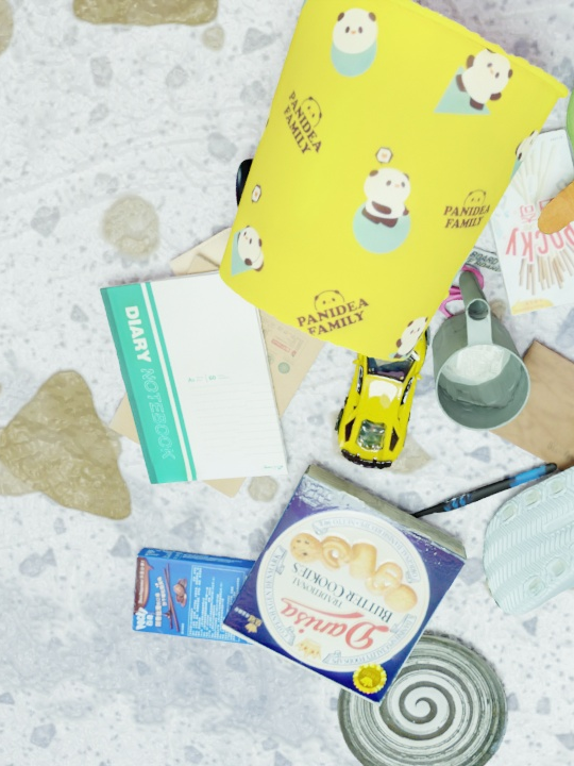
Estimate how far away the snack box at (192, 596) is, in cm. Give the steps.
Edge pixels: (136, 559), (249, 572)
Real size ≈ 11.8 cm
Size in pixels = √((249 - 136)² + (572 - 559)²) = 114 px
Focal length ≈ 980 px
Distance = focal length × real size / size in pixels = 980 × 11.8 / 114 = 101.4 cm
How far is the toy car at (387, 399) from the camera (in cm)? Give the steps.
Edge pixels: (420, 334), (390, 467)
Real size ≈ 13.2 cm
Size in pixels = √((420 - 390)² + (467 - 334)²) = 136 px
Distance = focal length × real size / size in pixels = 980 × 13.2 / 136 = 95.1 cm
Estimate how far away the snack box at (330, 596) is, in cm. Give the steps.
Edge pixels: (392, 504), (302, 666)
Real size ≈ 18.4 cm
Size in pixels = √((392 - 302)² + (666 - 504)²) = 185 px
Distance = focal length × real size / size in pixels = 980 × 18.4 / 185 = 97.5 cm
